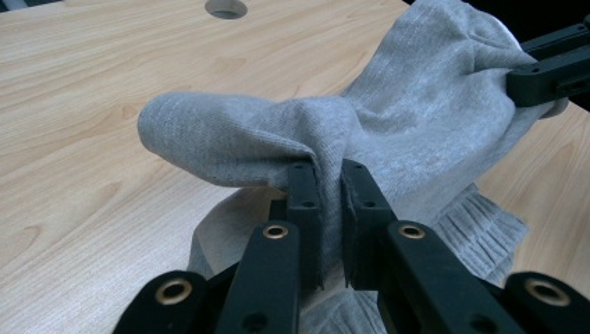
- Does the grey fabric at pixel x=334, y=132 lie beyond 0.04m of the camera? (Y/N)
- Y.
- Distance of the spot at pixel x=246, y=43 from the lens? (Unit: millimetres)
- 329mm.
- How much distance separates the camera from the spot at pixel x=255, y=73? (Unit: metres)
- 0.304m.
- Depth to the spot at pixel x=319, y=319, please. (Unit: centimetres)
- 18.0cm.
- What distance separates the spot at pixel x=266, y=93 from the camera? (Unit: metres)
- 0.289m.
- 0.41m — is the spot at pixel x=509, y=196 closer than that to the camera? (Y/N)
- Y.
